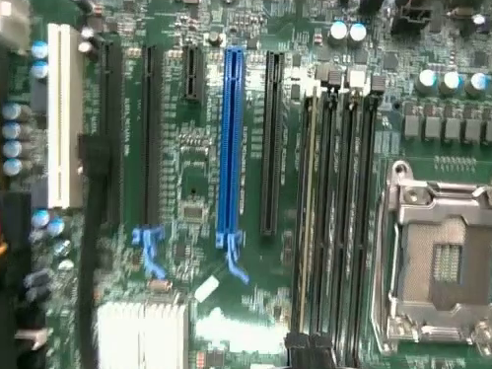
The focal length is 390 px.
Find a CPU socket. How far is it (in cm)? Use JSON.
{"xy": [447, 236], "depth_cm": 20.3}
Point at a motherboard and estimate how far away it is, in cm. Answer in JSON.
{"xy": [328, 165], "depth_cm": 19.8}
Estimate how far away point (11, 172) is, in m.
0.192
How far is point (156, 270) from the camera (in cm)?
18.8
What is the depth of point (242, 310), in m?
0.208
